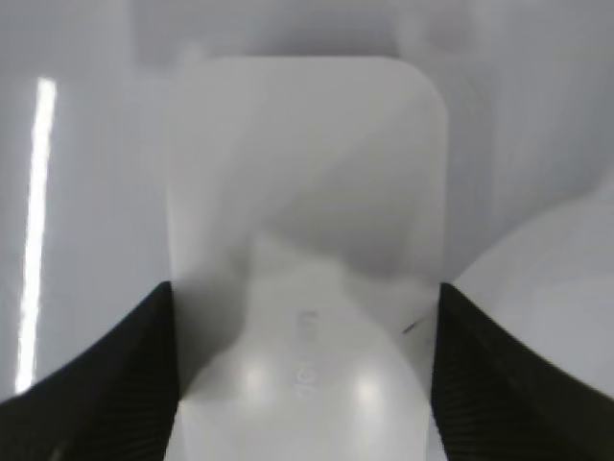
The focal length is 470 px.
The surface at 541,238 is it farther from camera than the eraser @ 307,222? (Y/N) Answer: Y
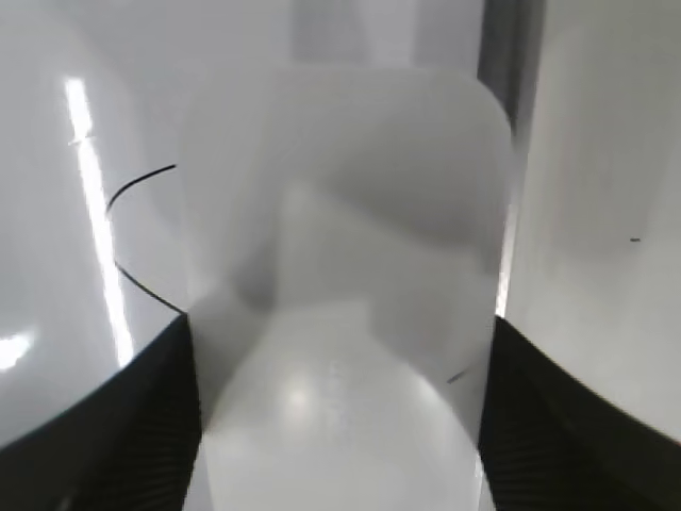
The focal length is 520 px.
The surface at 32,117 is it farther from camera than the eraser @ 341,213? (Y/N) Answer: Y
